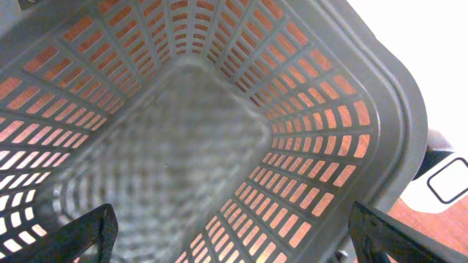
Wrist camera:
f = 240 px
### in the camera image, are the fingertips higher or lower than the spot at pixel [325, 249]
In the camera image, the fingertips appear higher than the spot at pixel [325, 249].

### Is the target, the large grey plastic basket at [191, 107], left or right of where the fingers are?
Hmm, left.

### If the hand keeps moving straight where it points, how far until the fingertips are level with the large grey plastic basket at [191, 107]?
Around 0.32 m to go.

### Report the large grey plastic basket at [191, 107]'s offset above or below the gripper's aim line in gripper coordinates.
It's 0.07 m down in the gripper's frame.

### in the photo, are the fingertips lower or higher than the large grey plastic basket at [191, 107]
The fingertips are lower in the photo.

